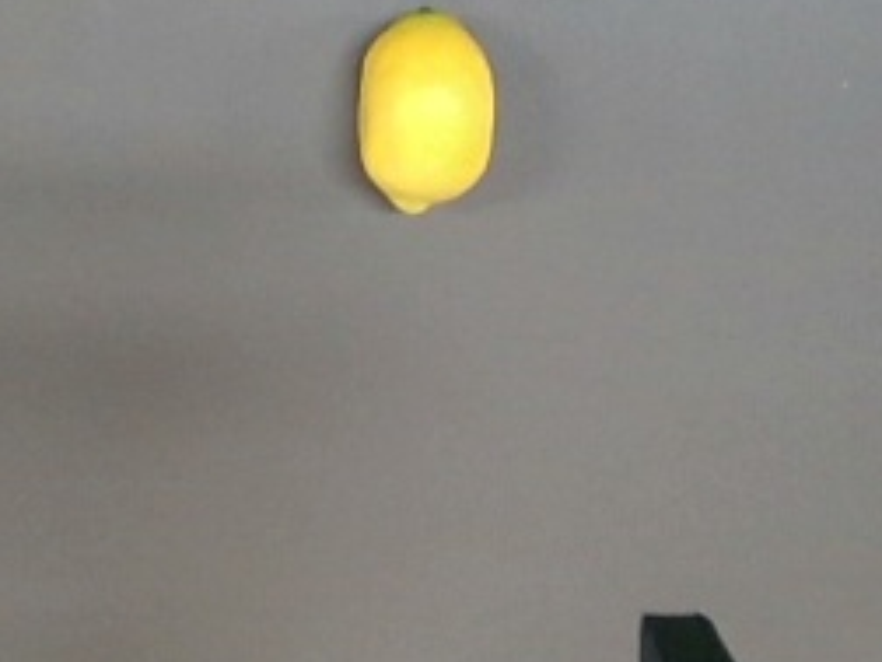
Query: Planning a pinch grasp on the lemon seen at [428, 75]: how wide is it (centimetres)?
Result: roughly 5.9 cm
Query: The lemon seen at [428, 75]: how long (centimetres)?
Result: Around 8.8 cm, longest side.
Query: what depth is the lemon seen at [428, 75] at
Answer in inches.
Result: Approximately 23.3 in.
